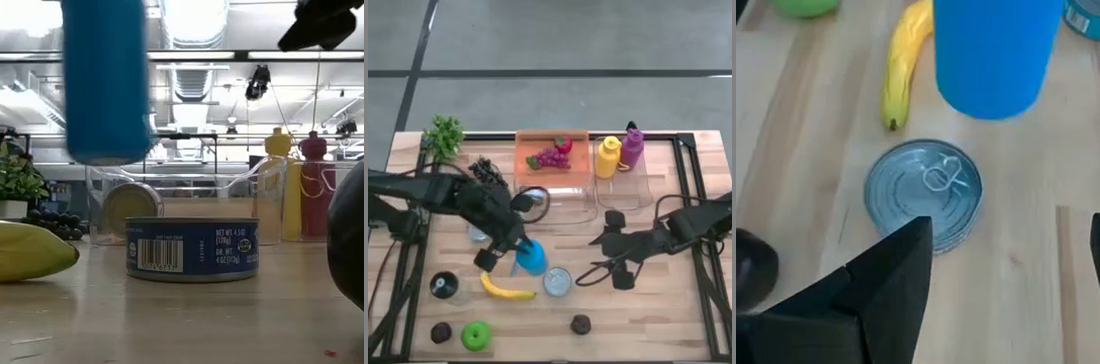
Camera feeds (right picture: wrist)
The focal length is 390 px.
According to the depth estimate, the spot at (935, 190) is 287 mm from the camera.
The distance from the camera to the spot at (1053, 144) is 330 mm.
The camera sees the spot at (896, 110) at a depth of 333 mm.
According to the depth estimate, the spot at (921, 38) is 371 mm from the camera.
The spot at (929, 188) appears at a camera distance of 288 mm.
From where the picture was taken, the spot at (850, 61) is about 390 mm away.
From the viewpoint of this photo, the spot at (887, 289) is 71 mm away.
